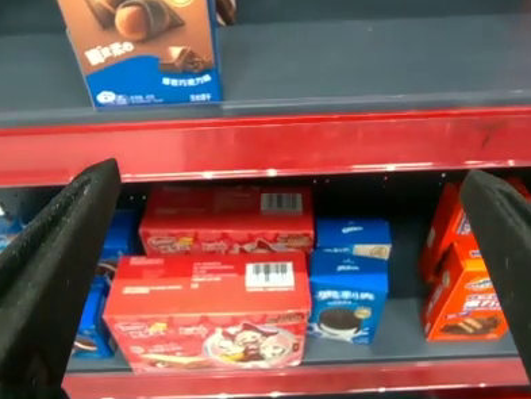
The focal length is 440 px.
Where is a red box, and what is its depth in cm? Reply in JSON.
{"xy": [206, 311], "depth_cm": 53.9}
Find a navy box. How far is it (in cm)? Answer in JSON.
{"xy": [346, 275], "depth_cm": 58.1}
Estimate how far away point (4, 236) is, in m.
0.67
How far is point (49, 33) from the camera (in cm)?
40.1
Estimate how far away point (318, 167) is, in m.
0.32
